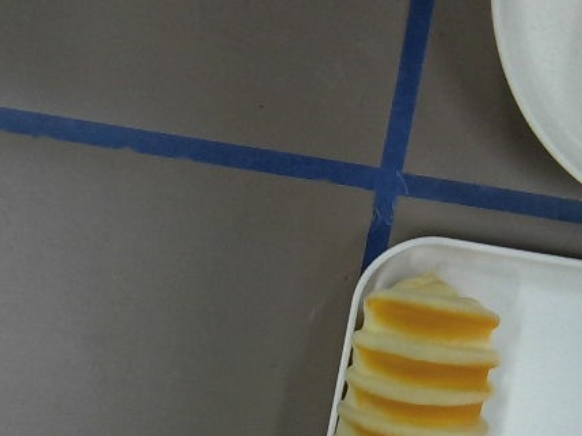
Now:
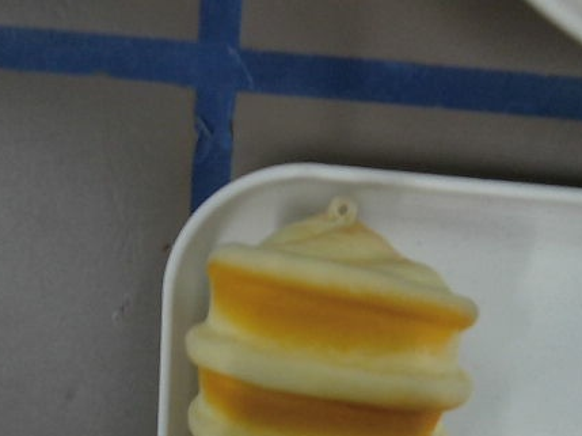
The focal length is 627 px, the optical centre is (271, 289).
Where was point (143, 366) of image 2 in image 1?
[322, 350]
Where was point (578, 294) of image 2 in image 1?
[578, 320]
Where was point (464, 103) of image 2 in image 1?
[521, 210]
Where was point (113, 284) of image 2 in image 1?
[312, 299]
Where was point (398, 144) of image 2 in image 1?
[483, 230]
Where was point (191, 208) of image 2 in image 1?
[366, 258]
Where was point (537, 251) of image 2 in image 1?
[557, 294]
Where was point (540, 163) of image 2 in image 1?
[560, 245]
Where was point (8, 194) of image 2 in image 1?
[260, 243]
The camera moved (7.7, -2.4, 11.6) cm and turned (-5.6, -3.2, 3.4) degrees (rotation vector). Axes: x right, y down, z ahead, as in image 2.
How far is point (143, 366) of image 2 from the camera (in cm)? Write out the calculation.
Same point in image 1: (322, 350)
Lens distortion: small
With the camera's turn undone = (322, 350) rotated by (5.6, 3.2, -3.4) degrees = (359, 285)
Shift in x = 359 - 143 = 216 px
Pixels from centre = 359 - 271 = 88 px
Depth = (focal length * move right - pixels from centre * move ahead) / shift = (627 * 7.7 - 88 * 11.6) / 216 = (4827.9 - 1020.8) / 216 = 3807.1 / 216 = 17.6 cm
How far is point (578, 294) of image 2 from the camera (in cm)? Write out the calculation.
Same point in image 1: (578, 320)
Lens distortion: small
With the camera's turn undone = (578, 320) rotated by (5.6, 3.2, -3.4) degrees = (623, 239)
Shift in y = 239 - 294 = -55 px
Pixels from centre = 239 - 289 = -50 px
Depth = (focal length * move down - pixels from centre * move ahead) / shift = (627 * (-2.4) - (-50) * 11.6) / (-55) = (-1504.8 - (-580)) / (-55) = -924.8 / (-55) = 16.8 cm
